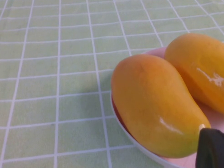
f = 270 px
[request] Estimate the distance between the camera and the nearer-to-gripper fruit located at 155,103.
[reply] 0.211 meters
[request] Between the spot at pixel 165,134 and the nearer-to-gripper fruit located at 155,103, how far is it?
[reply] 0.025 meters
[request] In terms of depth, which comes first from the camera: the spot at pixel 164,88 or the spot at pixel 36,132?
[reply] the spot at pixel 164,88
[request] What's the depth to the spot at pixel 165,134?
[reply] 0.201 meters
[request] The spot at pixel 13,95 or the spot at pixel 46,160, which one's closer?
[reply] the spot at pixel 46,160
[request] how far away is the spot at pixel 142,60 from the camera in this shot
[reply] 0.249 meters
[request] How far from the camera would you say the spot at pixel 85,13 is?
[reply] 0.463 meters
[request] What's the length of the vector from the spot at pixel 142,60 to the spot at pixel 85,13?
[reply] 0.244 meters
